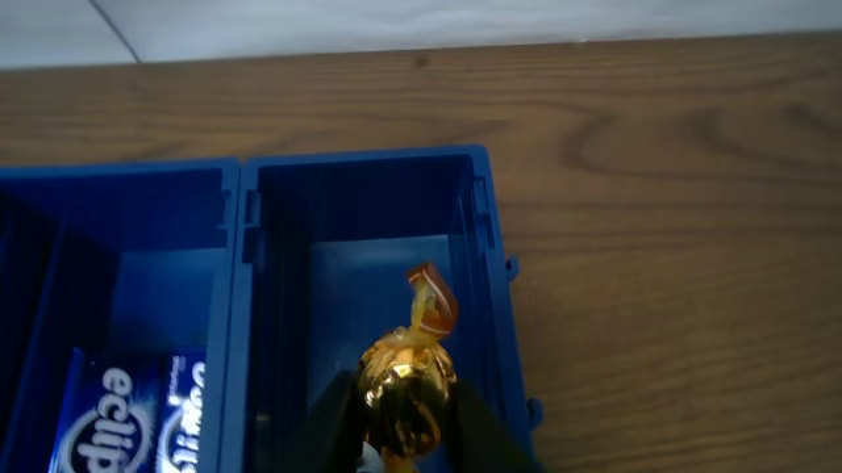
In the end effector frame, the vertical misalignment between the approach axis and the flat dark-blue candy packet seen at column 125, row 407 is 7.4 cm down.
Right now, the glossy blue moulded-plastic tray seen at column 244, row 263 is 8.9 cm from the gripper tips.
From where the picture was taken, the flat dark-blue candy packet seen at column 125, row 407 is about 18.1 cm away.
Seen from the wrist camera, the flat dark-blue candy packet seen at column 125, row 407 is offset from the fingertips by 12.5 cm left.
